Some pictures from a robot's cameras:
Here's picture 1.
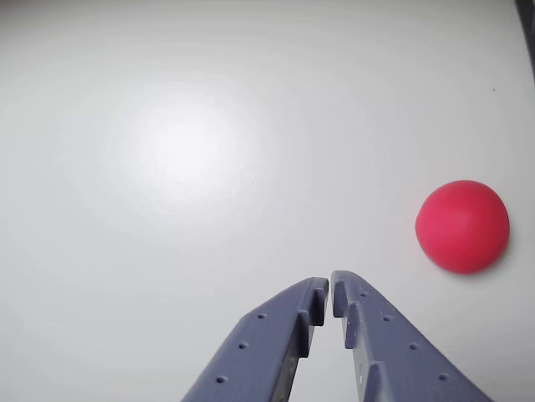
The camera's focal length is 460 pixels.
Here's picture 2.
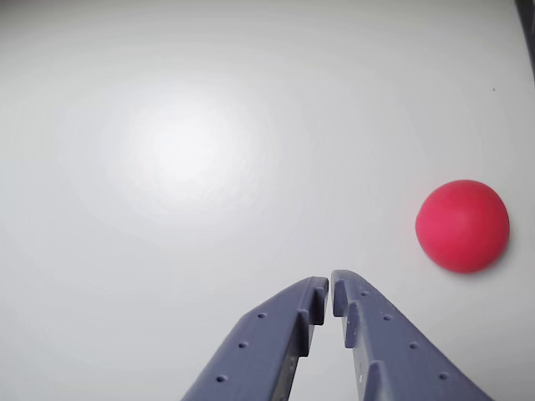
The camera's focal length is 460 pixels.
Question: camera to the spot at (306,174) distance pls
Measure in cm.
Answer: 30.0

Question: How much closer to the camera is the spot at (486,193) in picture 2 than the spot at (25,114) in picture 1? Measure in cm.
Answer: 4.4

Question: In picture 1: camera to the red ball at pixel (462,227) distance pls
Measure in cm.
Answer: 25.2

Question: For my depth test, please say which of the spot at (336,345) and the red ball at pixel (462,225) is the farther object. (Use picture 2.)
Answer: spot at (336,345)

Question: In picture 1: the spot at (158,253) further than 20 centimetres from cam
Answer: Yes.

